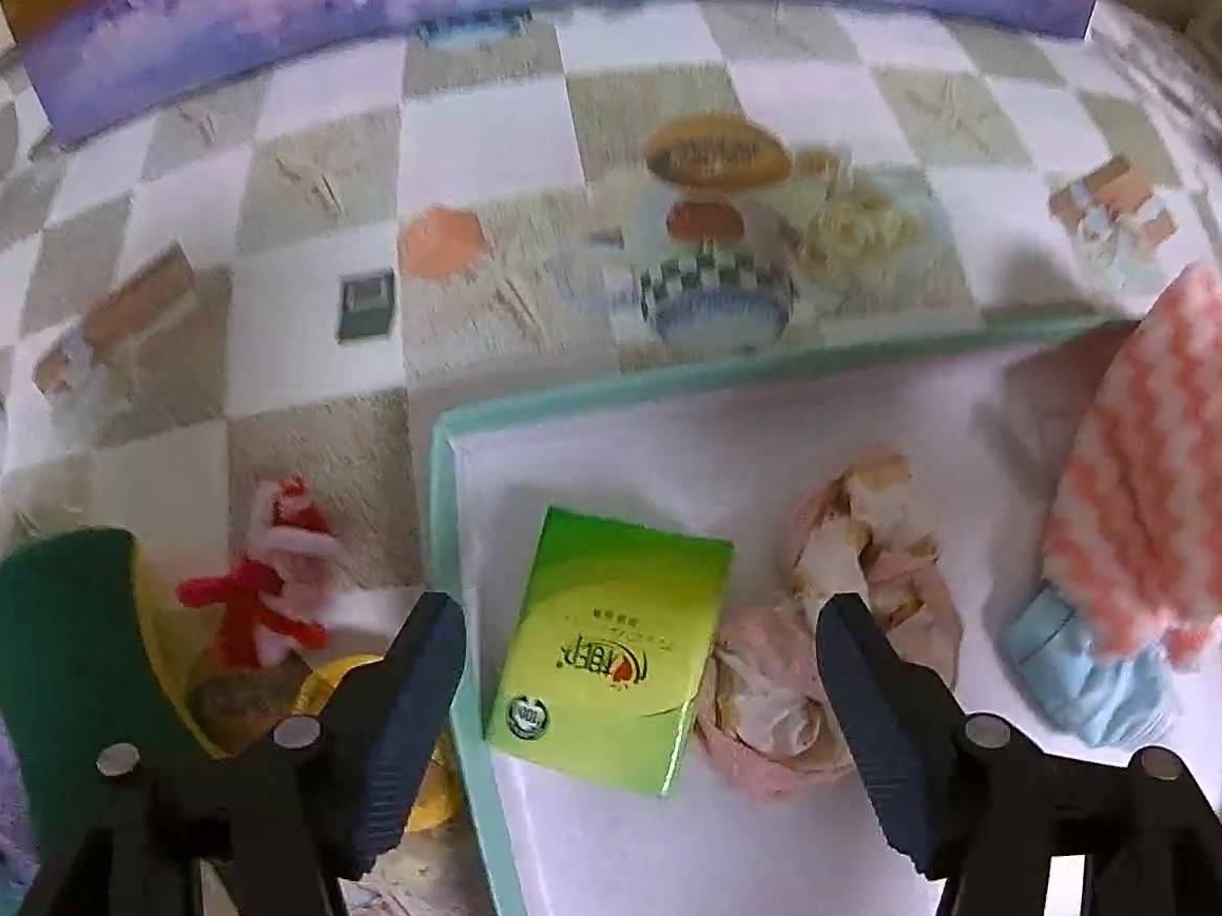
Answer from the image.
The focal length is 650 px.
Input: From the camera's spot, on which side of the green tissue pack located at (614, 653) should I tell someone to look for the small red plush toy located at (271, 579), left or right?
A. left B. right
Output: A
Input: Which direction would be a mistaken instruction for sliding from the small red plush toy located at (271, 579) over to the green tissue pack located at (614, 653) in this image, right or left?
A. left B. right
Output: A
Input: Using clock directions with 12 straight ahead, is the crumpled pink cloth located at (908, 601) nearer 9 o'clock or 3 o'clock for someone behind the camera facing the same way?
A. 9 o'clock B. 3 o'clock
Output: B
